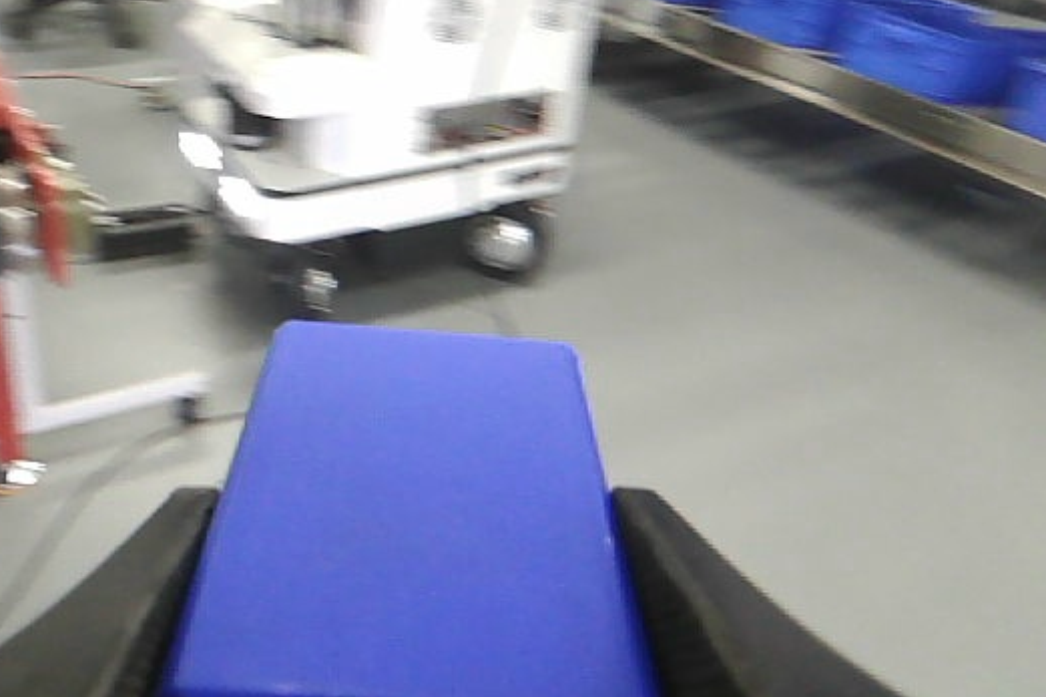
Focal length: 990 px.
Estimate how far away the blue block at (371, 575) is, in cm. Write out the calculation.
Actual size ≈ 4.4 cm
Endpoints: (197, 575), (625, 575)
Size in pixels = 625 - 197 = 428 px
Distance = focal length × actual size / size in pixels = 990 × 4.4 / 428 = 10.2 cm
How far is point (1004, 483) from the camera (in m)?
1.737
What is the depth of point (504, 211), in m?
2.119
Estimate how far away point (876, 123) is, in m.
2.460
